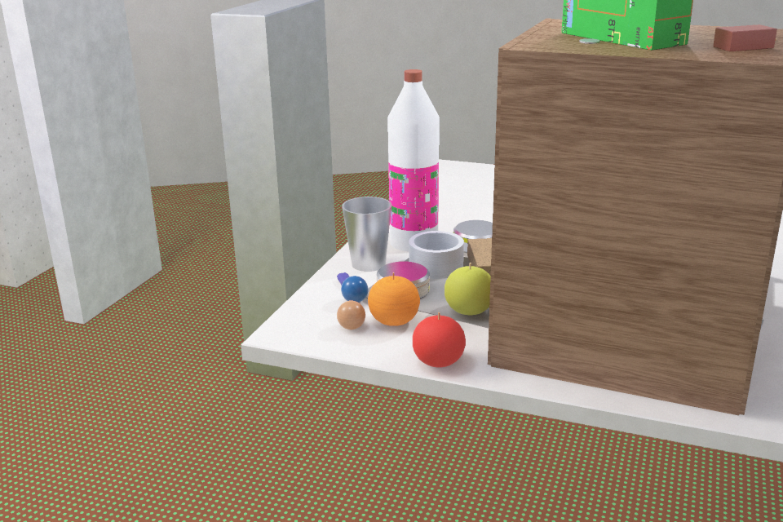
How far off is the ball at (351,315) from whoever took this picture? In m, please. About 1.22 m.
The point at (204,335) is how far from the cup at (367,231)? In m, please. About 1.73 m.
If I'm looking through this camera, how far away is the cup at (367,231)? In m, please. About 1.39 m.
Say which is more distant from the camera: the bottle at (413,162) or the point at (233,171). The point at (233,171).
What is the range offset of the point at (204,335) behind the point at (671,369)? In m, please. About 1.93 m.
